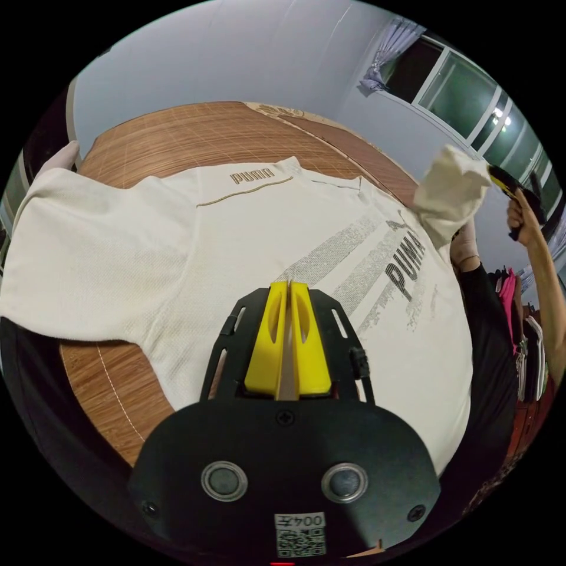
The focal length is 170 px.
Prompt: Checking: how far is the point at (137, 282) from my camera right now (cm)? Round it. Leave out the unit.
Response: 13

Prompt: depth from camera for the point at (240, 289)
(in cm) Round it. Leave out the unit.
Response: 17

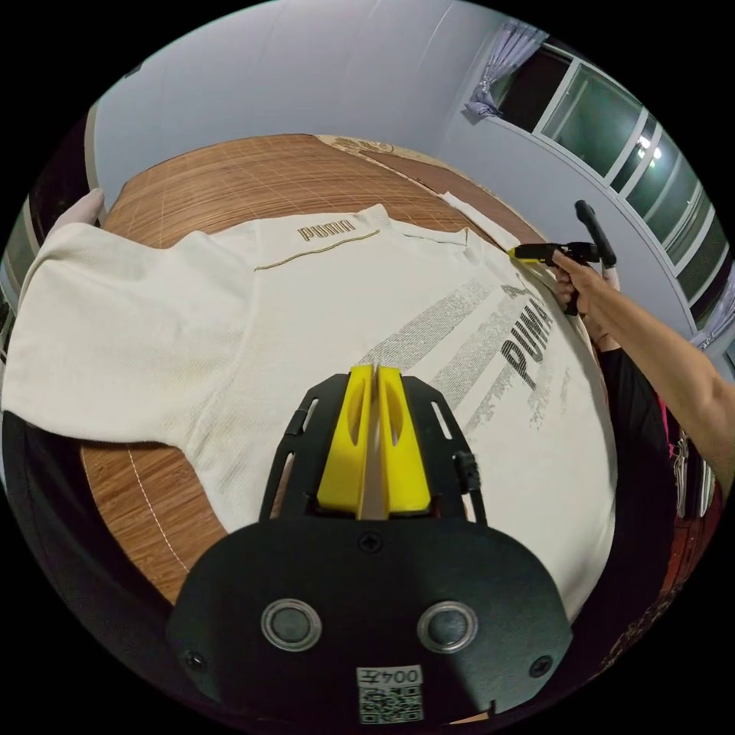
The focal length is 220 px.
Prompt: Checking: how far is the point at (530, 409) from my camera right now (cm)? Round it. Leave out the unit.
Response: 23

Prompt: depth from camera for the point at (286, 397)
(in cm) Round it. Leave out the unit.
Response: 16

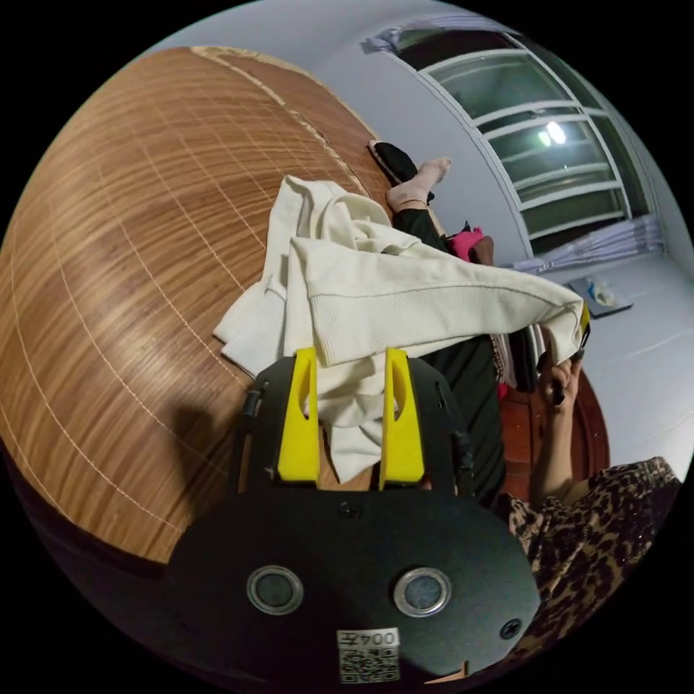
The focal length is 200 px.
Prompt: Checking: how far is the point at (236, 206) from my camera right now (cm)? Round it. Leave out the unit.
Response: 22

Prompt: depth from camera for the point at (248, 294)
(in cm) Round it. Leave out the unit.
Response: 22

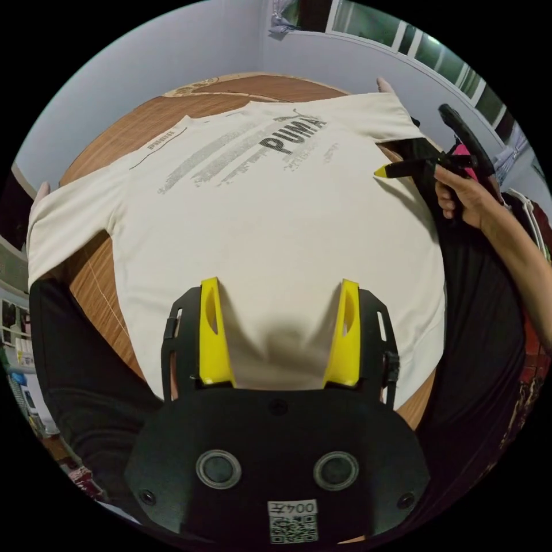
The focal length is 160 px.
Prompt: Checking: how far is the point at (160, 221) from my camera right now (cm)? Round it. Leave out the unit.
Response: 20

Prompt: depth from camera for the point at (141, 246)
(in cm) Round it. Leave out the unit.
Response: 19

